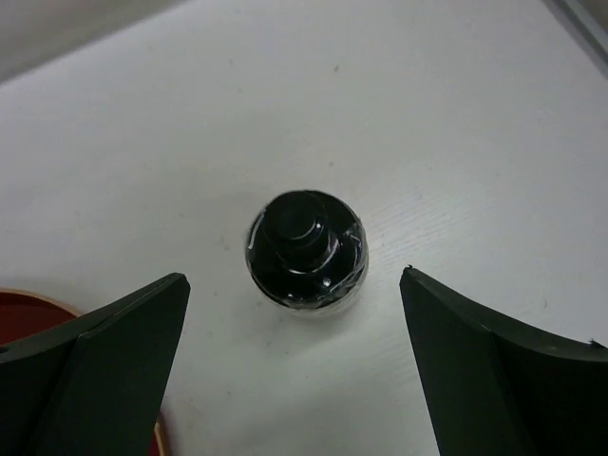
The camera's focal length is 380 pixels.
How far in front of the tool tip does the tray @ (19, 309) sit along the gripper's pointing direction, ignoring sideways offset?
A: 3.5cm
B: 11.4cm
C: 6.3cm
D: 20.6cm
C
what's the side-to-side gap from the fingers to the tray @ (19, 309)
A: left: 22.4cm
B: right: 22.4cm
A
